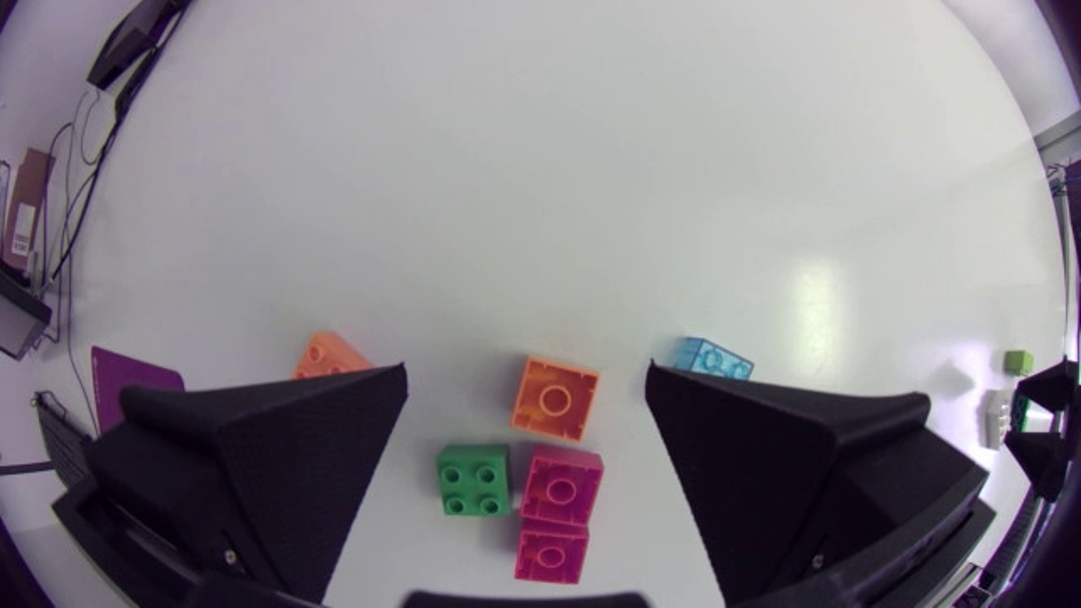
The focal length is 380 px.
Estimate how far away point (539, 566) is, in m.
0.144
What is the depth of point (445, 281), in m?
0.187
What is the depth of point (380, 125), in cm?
20.2
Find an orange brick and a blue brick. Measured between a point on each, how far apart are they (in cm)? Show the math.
Orange brick: pixel (554, 397), depth ≈ 16.2 cm
Blue brick: pixel (705, 357), depth ≈ 15.2 cm
Offset across the image ≈ 6.8 cm
Depth offset = 16.2 - 15.2 = 1.0 cm
Straight-line distance = √(offset across the image² + depth offset²) = √(6.8² + 1.0²) = 6.9 cm
